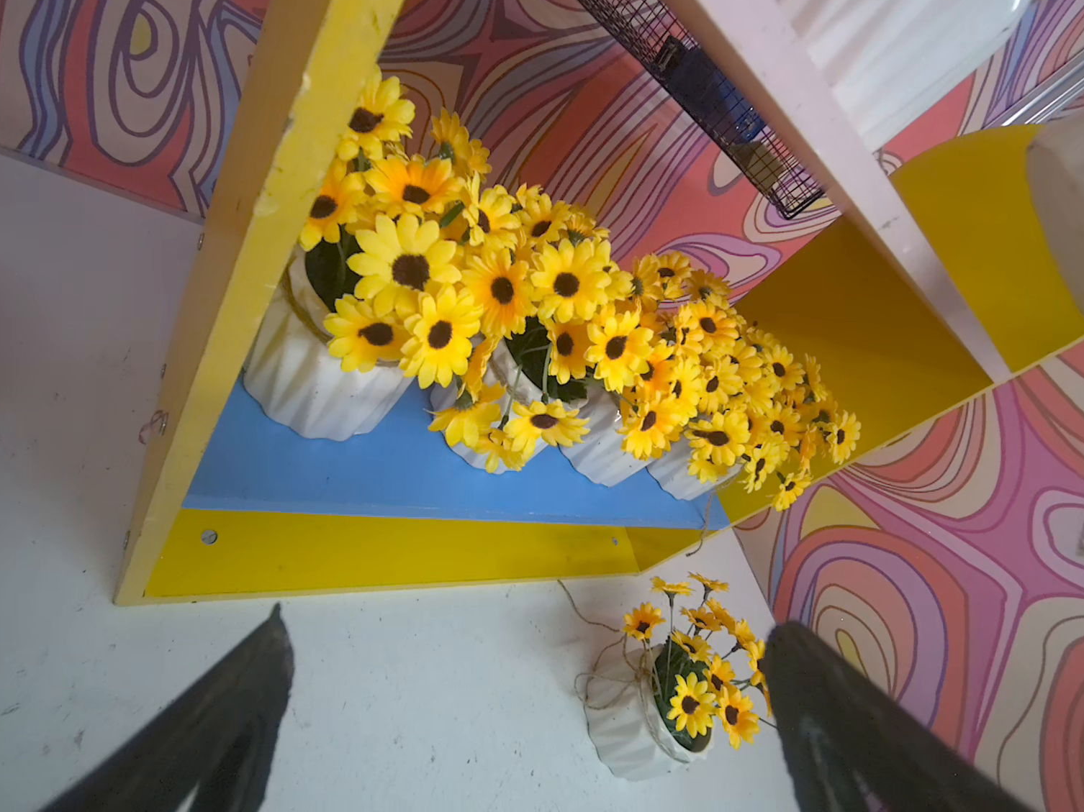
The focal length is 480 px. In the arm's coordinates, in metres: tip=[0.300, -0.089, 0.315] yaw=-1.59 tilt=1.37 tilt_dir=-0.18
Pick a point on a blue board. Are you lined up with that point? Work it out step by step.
Blue board: pixel (390, 475)
Going straight down, the gripper lands: below the image
Error right in the image: about 0.018 m
Error up in the image: about 0.143 m
Image right, in the arm's axes = (cos(yaw), sin(yaw)) = (cos(-1.59), sin(-1.59)) = (-0.019, -1.000)
Image up, in the arm's axes = (-sin(yaw), cos(yaw)) = (1.000, -0.019)
Move = error right * image right + error up * image up = 0.018 * (-0.019, -1.000) + 0.143 * (1.000, -0.019) = (0.143, -0.021) m
New position = tip + move = (0.300, -0.089) + (0.143, -0.021) = (0.443, -0.110) m
Distance to move = sqrt(0.143^2 + (-0.021)^2) = 0.145 m
Lined up (within 0.02 m)? 0.145 >= 0.02, so no
